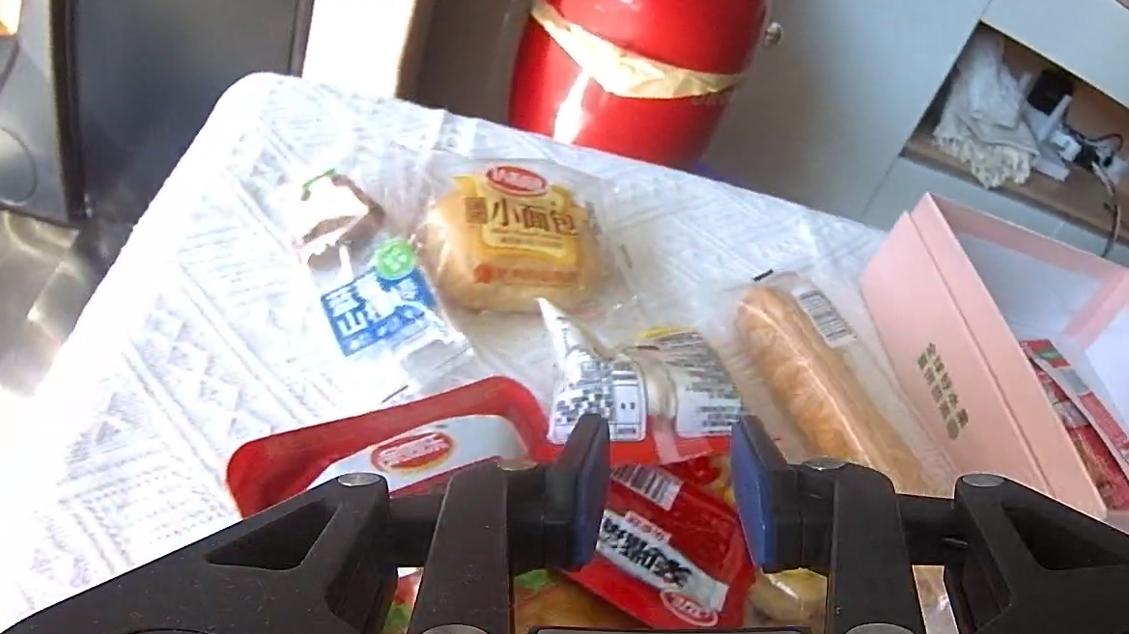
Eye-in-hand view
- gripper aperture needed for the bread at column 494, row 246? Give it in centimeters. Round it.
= 7
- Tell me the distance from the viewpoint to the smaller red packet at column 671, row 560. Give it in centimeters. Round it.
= 18
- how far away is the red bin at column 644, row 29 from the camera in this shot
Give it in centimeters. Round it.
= 67
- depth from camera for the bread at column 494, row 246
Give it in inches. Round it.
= 10
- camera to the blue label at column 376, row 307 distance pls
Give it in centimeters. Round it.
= 23
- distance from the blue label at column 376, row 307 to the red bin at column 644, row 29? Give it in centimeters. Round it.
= 50
